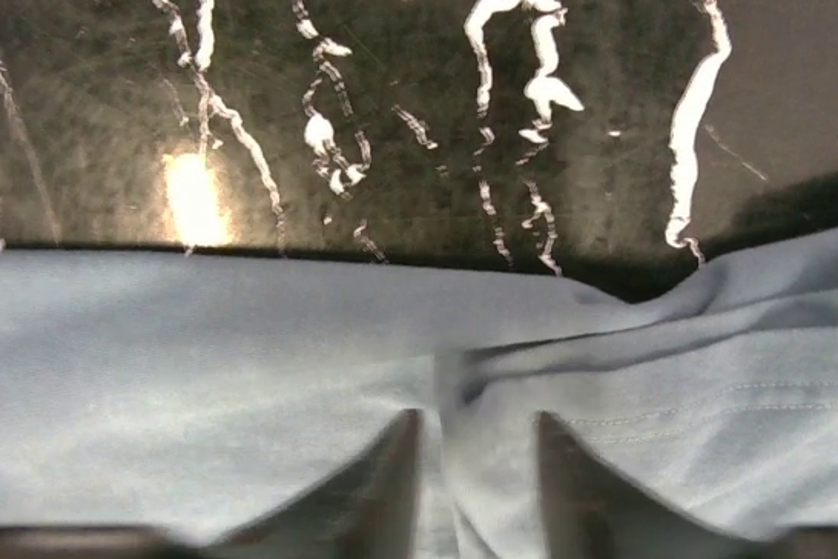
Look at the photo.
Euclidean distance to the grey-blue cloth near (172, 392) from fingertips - 8.5cm
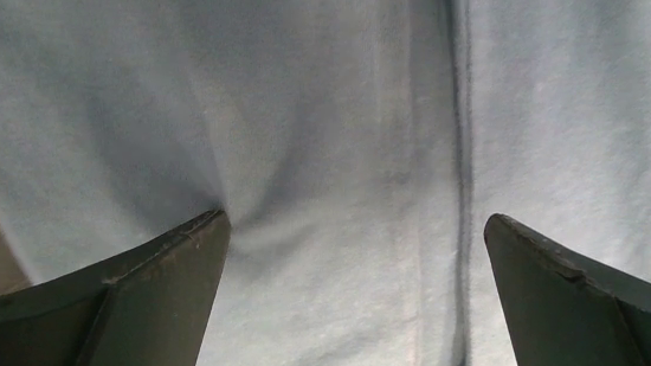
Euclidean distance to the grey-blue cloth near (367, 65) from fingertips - 5.0cm
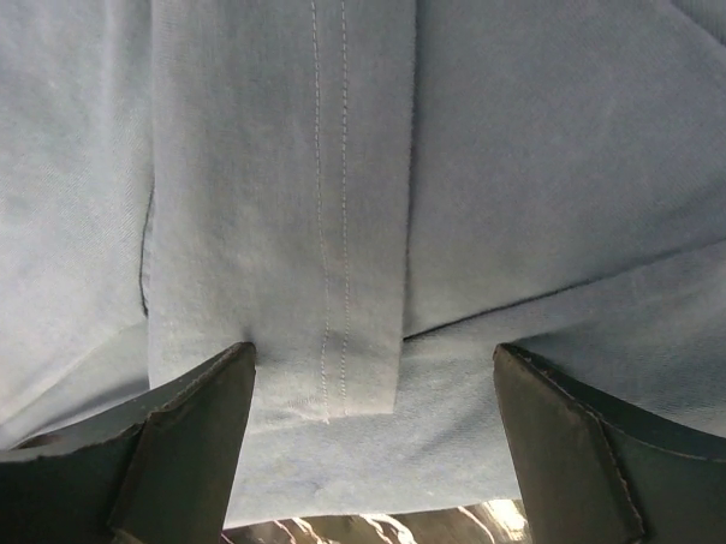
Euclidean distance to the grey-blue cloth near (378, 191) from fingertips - 5.3cm
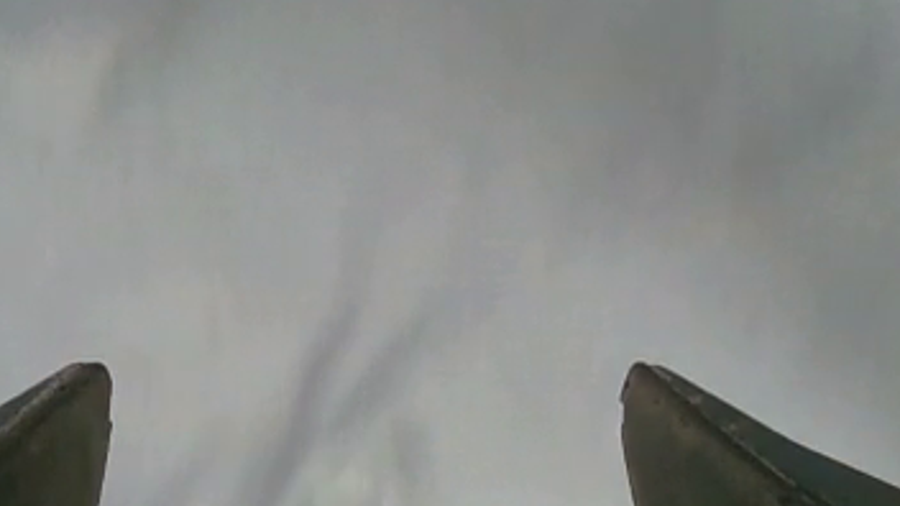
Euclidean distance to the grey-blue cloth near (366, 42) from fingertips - 12.6cm
